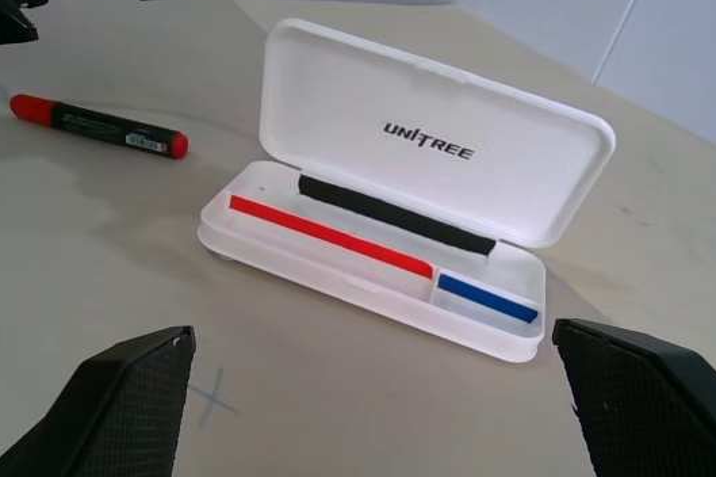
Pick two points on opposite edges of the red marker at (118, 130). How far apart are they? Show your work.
Actual size ~ 12.4 cm
Opposite edges: (11, 104), (187, 148)
Size in pixels = sqrt((187 - 11)**2 + (148 - 104)**2) = 181 px
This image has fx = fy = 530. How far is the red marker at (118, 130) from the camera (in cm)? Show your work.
Depth = focal length * actual size / size in pixels = 530 * 12.4 / 181 = 36.3 cm
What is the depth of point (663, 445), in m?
0.070
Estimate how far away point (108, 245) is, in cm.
30.2
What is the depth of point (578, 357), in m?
0.094
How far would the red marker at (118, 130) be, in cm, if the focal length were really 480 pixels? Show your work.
Depth = focal length * actual size / size in pixels = 480 * 12.4 / 181 = 32.9 cm
